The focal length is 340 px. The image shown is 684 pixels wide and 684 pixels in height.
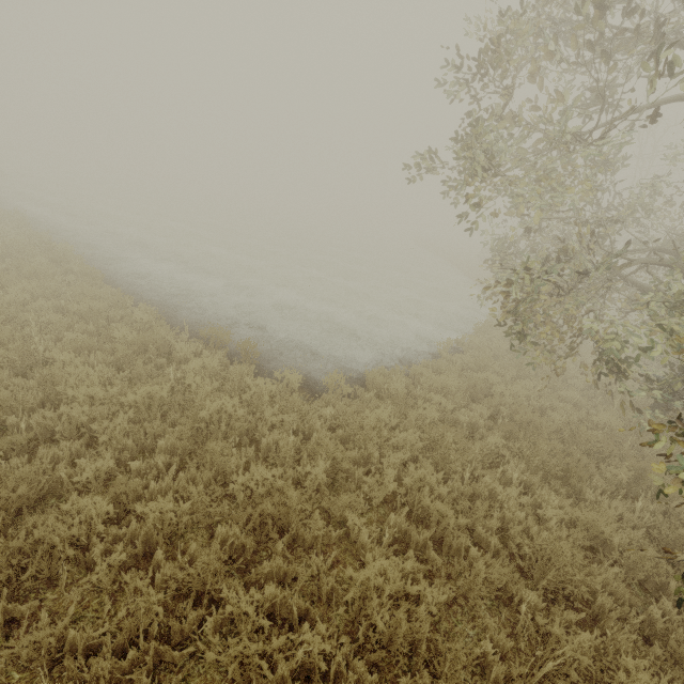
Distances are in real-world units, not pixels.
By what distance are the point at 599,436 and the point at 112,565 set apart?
8442mm

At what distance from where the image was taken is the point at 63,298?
8422mm

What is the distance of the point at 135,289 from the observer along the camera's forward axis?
415 inches

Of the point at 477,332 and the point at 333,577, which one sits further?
the point at 477,332

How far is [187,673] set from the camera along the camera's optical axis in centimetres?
282

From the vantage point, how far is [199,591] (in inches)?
133

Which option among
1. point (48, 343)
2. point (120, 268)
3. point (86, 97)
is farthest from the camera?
point (86, 97)

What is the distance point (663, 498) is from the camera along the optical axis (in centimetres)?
580

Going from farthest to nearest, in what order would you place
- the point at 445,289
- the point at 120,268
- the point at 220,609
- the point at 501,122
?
the point at 445,289
the point at 120,268
the point at 501,122
the point at 220,609

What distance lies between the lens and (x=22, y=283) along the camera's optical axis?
7.67m

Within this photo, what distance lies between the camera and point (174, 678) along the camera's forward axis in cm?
256

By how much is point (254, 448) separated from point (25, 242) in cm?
1143

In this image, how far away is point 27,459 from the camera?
414 centimetres

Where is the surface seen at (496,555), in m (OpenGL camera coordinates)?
(1.98, -2.74, -4.39)

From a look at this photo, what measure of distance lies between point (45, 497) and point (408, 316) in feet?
41.7

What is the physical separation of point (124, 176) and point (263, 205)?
2204 cm

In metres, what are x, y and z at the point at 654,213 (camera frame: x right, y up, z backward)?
(8.73, 3.60, -9.55)

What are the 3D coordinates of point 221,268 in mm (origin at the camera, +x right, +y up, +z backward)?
(-5427, 3305, -15438)

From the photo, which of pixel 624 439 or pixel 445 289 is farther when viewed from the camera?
pixel 445 289

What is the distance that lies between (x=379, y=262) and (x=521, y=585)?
26666mm

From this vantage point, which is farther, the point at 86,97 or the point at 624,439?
the point at 86,97

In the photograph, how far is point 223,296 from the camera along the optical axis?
11820 millimetres
